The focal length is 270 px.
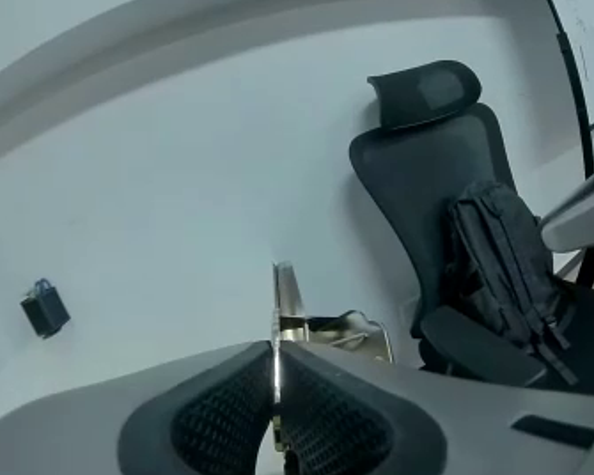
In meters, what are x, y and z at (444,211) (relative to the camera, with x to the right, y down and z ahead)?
(0.404, -0.065, 0.692)

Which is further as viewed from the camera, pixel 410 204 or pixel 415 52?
pixel 415 52

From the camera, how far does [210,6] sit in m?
0.595

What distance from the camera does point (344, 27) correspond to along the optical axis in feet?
2.354

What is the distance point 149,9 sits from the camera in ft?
1.647

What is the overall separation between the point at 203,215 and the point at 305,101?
18.11 inches

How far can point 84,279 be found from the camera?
0.710 metres

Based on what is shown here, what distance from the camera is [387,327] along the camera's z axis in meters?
0.979

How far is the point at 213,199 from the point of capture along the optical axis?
74.7 cm

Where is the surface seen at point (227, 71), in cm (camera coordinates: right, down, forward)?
(-19.6, -48.3, 67.7)

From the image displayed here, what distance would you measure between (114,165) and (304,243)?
624 millimetres

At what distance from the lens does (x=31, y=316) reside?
60.8 cm

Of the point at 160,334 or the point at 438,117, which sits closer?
the point at 438,117

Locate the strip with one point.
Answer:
(281, 300)

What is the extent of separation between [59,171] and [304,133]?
0.769 metres

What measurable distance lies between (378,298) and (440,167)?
0.488 meters

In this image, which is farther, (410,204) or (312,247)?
(312,247)

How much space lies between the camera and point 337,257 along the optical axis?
0.871m
